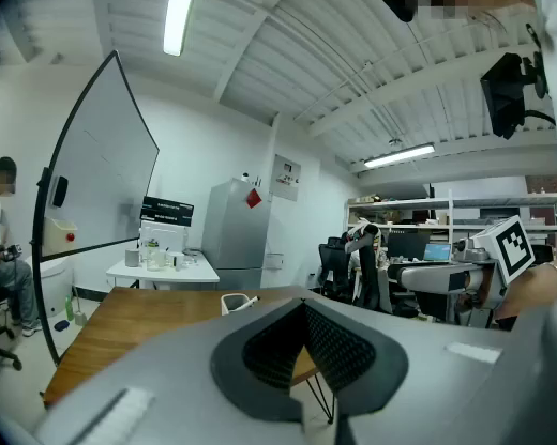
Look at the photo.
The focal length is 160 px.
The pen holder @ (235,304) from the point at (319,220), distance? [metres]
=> 2.60
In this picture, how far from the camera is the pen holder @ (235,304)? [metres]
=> 0.54
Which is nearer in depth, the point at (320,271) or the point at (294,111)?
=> point at (294,111)
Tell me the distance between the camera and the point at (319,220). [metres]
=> 2.95
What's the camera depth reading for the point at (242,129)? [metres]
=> 2.15
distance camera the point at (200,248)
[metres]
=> 1.83
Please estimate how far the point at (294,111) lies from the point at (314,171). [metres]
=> 1.03
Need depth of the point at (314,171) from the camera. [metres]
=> 2.61
